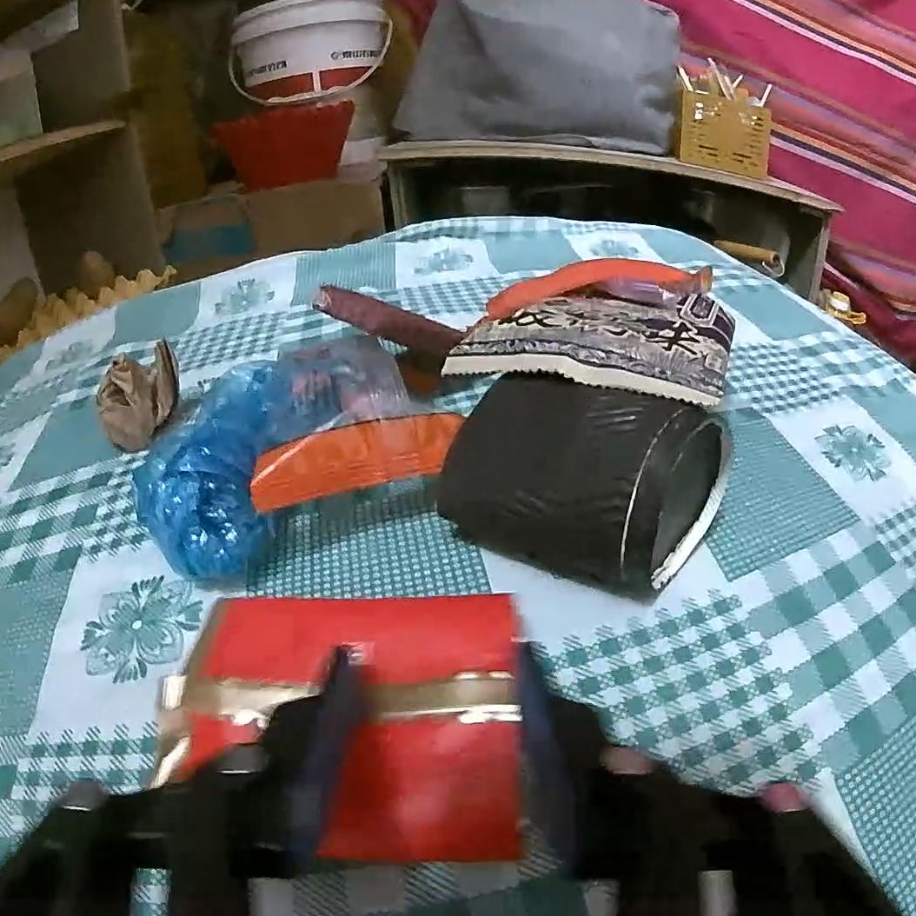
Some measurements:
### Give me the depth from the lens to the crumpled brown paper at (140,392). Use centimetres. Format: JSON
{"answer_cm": 22.7}

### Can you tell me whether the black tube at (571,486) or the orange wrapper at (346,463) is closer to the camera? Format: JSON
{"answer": "black tube"}

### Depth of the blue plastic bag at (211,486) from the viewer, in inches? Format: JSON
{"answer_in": 6.3}

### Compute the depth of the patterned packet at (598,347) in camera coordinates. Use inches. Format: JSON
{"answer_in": 6.2}

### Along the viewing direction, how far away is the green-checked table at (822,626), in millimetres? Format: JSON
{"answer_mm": 140}

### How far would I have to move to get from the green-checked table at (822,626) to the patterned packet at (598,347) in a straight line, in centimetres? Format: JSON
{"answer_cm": 11.9}

